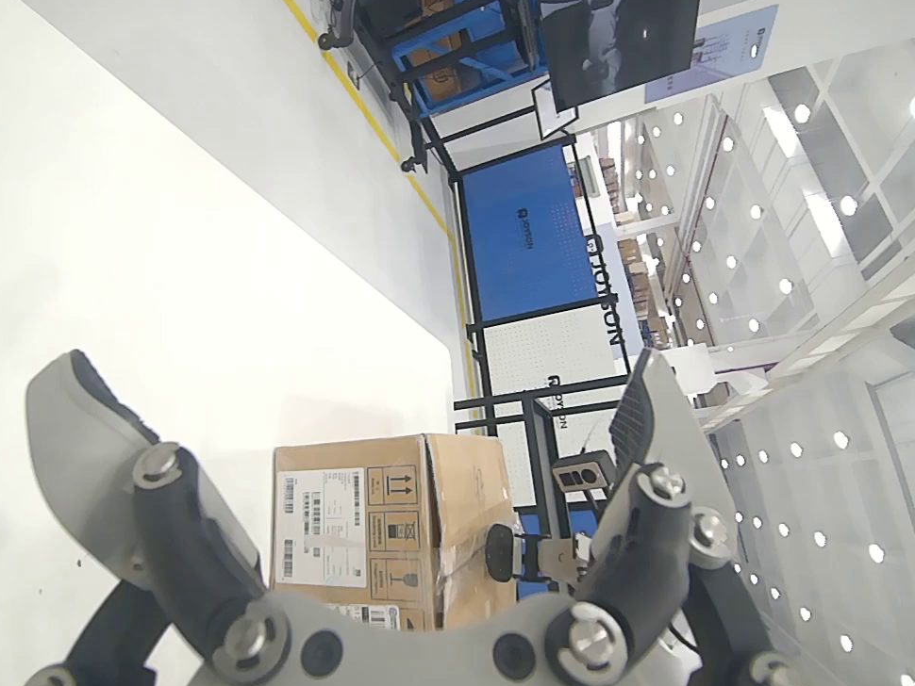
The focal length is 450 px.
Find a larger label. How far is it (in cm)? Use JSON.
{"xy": [319, 519], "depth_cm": 40.2}
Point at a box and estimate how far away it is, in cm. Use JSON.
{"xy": [382, 526], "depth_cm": 38.2}
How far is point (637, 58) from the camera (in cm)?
250.5
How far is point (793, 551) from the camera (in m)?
5.07
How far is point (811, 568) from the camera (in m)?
4.82
